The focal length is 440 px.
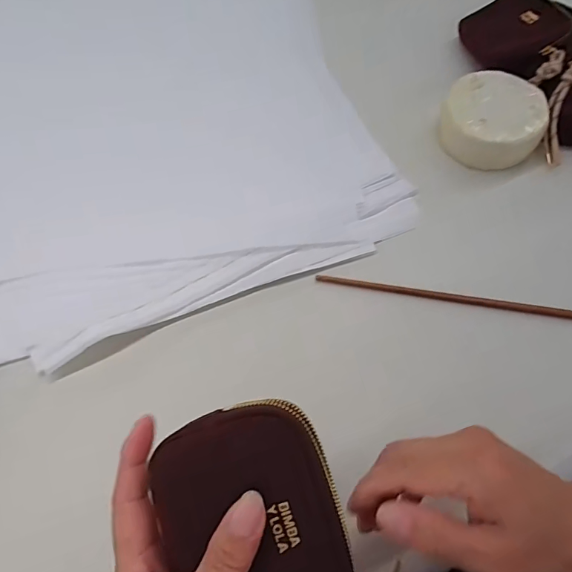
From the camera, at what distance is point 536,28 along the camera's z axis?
43.8 centimetres

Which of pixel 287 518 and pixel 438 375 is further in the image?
pixel 438 375

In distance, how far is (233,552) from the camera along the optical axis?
0.630ft

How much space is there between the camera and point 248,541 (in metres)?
0.195

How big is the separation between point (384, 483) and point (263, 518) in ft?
0.209

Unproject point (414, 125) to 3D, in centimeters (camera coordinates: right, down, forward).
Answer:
(13.1, -16.2, 43.9)

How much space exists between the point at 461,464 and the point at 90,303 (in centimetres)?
29.7

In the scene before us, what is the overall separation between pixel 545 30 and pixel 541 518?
459mm

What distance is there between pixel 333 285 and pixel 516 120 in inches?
9.03

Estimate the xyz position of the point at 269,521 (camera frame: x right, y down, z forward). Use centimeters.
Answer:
(-0.7, 11.1, 20.3)

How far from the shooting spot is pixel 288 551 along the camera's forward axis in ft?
0.659

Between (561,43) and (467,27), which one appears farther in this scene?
(467,27)

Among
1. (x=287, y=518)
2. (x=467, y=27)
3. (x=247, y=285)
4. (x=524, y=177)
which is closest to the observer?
(x=287, y=518)

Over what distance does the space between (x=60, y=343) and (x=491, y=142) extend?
0.403 metres

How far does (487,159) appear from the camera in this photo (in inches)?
15.67

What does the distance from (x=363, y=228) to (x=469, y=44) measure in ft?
0.876

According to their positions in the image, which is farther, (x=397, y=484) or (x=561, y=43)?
(x=561, y=43)

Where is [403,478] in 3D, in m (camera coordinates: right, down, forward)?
(0.060, 0.098, 0.213)

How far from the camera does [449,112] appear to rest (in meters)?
0.408

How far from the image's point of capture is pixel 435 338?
38.1 cm

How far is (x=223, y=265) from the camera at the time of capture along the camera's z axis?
1.253ft

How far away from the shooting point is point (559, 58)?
40.4 centimetres

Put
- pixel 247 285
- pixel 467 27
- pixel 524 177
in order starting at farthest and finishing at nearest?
pixel 467 27, pixel 524 177, pixel 247 285
